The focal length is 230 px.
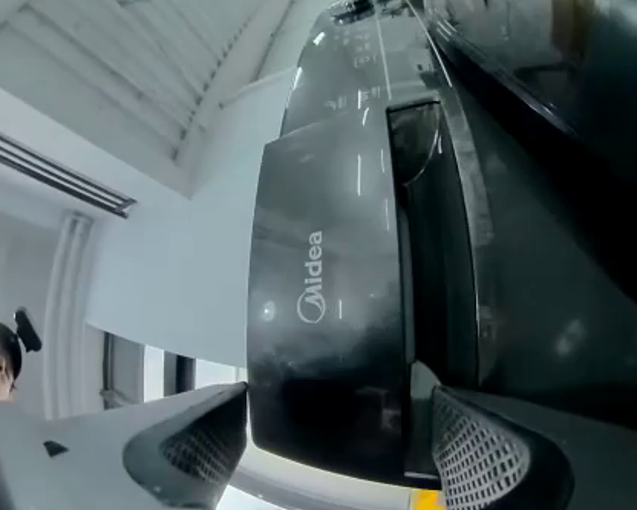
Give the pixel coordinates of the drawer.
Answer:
[328, 305]

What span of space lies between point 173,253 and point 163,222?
1.408 feet

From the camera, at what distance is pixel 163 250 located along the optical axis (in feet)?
5.89

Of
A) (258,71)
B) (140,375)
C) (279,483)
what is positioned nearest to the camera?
(279,483)

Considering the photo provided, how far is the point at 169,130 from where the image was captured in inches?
73.20

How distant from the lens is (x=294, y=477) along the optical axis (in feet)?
3.67

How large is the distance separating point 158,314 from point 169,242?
587 mm

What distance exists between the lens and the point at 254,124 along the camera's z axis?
5.876ft

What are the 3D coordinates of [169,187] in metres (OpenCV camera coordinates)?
(-1.155, -0.533, 1.636)

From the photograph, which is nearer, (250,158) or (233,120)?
(250,158)

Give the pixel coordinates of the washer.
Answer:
(585,198)

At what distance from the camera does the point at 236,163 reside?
5.610ft

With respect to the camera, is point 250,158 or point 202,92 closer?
point 250,158

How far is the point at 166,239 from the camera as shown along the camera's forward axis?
1.81m

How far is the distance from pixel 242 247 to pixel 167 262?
0.81 metres

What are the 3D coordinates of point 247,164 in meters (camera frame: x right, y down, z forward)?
(-0.526, -0.666, 1.648)

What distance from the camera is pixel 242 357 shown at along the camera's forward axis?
1.20m

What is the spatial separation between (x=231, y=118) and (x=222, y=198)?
932 mm

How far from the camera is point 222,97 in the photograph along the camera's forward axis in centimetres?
220.9
